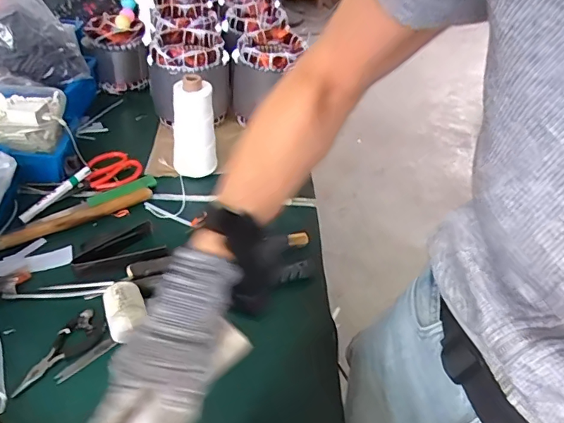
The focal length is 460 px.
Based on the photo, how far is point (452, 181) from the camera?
7.152 feet

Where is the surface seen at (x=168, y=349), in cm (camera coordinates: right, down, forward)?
(-7.8, 9.5, 30.6)

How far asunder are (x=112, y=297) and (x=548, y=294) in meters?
0.458

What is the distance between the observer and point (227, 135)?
917 millimetres

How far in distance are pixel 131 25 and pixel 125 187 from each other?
429 millimetres

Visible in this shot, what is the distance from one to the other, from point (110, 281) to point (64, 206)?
0.177 meters

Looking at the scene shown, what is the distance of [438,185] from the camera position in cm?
216.5

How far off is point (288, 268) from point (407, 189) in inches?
63.54

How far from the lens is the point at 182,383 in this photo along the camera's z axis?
298mm

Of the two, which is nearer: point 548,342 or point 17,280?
point 548,342

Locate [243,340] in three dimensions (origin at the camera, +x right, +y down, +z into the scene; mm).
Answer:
(-29, 97, 339)

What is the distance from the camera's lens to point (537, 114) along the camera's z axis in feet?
0.712

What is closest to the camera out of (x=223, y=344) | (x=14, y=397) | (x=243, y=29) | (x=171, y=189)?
(x=223, y=344)

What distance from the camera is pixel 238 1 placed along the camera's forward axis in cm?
111.4

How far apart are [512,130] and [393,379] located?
0.321 m

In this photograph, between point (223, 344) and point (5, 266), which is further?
point (5, 266)

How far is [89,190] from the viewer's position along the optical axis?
0.738 m

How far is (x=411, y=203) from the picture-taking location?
6.931 ft

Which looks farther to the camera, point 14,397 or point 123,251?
point 123,251

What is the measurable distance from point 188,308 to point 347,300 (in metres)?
1.247

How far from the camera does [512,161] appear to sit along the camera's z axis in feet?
0.759

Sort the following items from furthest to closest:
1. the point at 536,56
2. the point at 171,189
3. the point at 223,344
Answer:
the point at 171,189, the point at 223,344, the point at 536,56

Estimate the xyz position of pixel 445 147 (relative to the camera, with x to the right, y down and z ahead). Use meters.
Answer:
(0.761, -0.296, 2.271)
